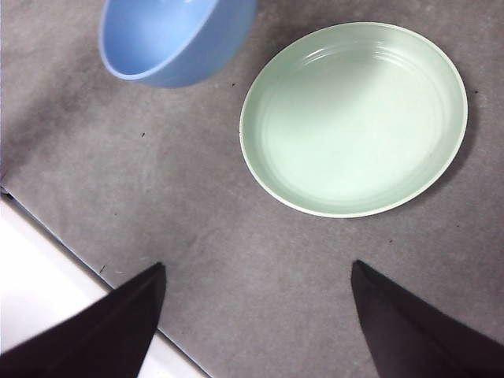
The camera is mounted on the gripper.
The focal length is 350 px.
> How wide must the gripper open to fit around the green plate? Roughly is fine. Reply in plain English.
Roughly 20 cm.
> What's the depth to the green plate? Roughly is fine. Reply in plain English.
The green plate sits about 35 cm away.
